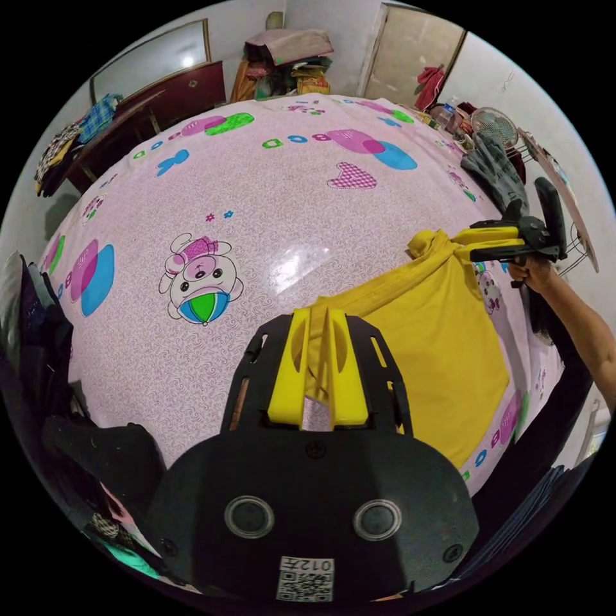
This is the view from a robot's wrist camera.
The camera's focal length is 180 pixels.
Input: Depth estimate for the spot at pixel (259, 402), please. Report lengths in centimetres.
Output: 6.5
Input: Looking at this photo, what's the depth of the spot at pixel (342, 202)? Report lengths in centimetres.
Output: 24.2
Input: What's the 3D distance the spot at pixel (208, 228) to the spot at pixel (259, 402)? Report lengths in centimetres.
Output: 24.5
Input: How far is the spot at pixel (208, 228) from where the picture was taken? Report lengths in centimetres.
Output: 21.2
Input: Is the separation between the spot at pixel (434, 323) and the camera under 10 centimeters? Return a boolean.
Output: false
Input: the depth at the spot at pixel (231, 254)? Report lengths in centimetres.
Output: 20.8
